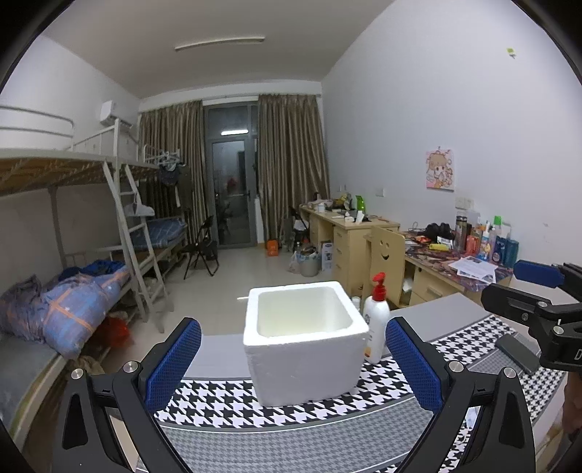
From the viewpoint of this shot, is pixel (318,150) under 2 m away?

No

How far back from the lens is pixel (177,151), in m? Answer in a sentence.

Relative to the camera, pixel (177,151) sits at a depth of 3.068 m.

